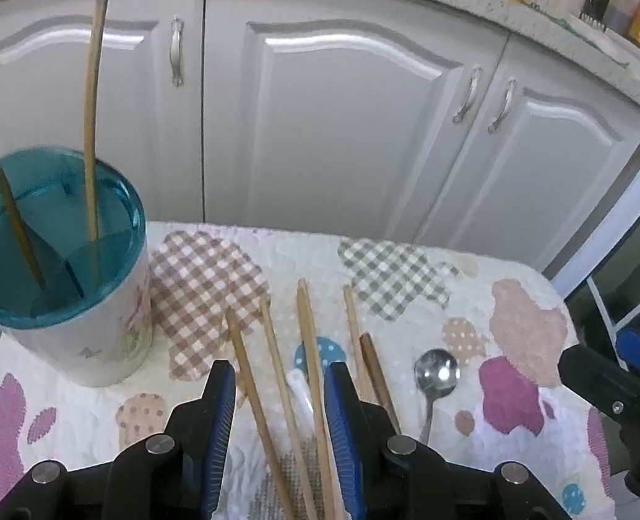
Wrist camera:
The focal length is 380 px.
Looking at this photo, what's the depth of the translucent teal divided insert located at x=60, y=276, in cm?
around 21.2 centimetres
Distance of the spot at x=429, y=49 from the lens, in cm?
around 49.2 centimetres
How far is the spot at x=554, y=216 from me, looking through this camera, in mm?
around 788 millimetres
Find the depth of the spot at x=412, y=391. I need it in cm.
around 29.3 centimetres
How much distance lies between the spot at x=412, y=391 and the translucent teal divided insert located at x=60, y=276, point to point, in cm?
around 28.0 centimetres
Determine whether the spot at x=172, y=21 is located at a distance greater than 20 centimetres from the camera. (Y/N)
Y
